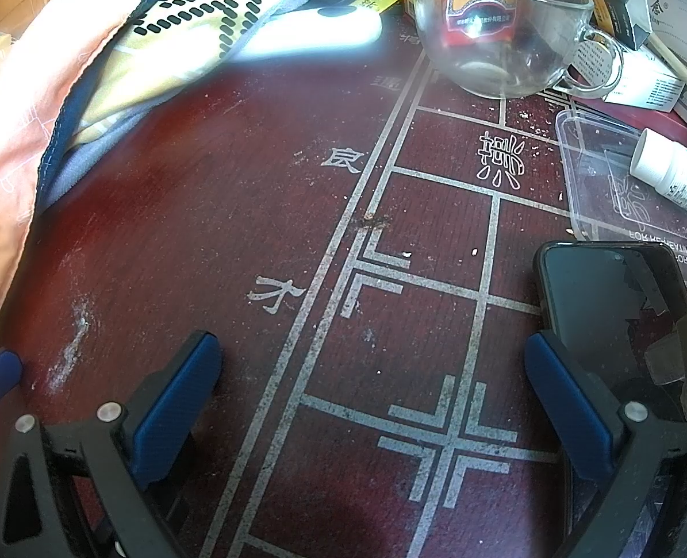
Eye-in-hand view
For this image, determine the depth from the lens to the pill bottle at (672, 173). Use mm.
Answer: 125mm
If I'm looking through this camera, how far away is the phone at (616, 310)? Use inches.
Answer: 4.1in
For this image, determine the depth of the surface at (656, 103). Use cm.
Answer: 15.9cm
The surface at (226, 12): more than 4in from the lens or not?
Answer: Yes
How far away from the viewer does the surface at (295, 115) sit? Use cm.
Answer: 18.3cm
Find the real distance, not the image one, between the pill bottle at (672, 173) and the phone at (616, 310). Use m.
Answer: 0.105m
